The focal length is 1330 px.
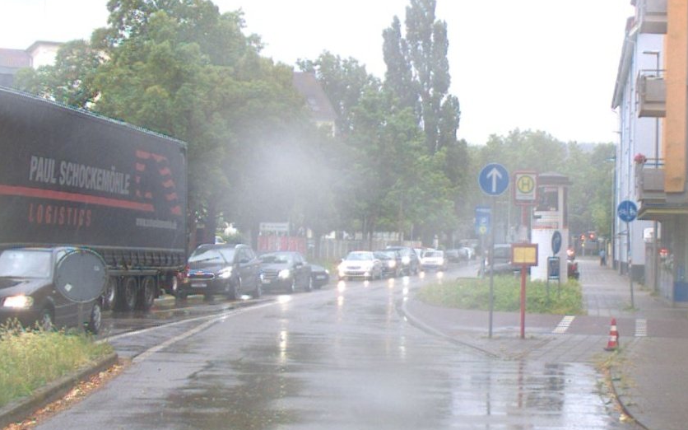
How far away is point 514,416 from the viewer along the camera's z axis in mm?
24820

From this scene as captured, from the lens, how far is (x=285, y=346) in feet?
217

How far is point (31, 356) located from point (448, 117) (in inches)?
502

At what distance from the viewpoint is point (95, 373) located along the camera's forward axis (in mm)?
15476

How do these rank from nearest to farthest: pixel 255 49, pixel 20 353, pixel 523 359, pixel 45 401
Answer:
pixel 45 401 < pixel 20 353 < pixel 523 359 < pixel 255 49

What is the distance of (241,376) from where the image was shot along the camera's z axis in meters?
65.7

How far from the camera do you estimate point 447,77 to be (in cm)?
2485

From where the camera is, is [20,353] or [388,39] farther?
[388,39]

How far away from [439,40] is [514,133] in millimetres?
2154

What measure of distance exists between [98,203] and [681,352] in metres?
13.2

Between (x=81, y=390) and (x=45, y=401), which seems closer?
(x=45, y=401)

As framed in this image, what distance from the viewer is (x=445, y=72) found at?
24818mm

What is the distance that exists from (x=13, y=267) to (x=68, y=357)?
252 inches

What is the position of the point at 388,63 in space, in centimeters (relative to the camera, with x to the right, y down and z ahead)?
(84, -271, 2495)

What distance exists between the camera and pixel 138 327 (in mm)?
23719

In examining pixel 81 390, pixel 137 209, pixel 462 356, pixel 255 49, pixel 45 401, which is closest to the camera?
pixel 45 401

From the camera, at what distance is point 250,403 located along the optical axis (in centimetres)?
6544

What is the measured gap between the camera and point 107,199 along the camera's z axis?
29.3 metres

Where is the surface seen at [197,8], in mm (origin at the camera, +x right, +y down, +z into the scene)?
(-7063, -9546, 65812)

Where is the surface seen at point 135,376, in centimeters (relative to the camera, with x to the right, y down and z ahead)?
(-247, 184, 1608)

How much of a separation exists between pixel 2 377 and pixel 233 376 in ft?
175

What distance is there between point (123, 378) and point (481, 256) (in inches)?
415

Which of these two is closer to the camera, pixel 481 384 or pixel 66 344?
pixel 66 344
